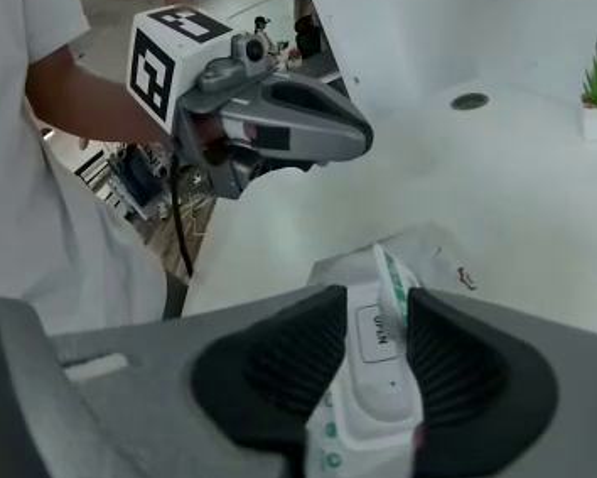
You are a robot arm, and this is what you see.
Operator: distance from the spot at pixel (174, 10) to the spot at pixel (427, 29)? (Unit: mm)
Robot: 616
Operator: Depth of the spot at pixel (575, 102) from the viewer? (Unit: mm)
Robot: 176
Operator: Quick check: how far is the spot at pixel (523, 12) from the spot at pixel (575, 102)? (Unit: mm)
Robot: 158
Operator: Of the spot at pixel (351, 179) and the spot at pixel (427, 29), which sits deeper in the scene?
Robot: spot at pixel (427, 29)
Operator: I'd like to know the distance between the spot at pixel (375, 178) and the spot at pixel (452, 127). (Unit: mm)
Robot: 149
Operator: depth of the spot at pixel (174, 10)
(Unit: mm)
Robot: 150
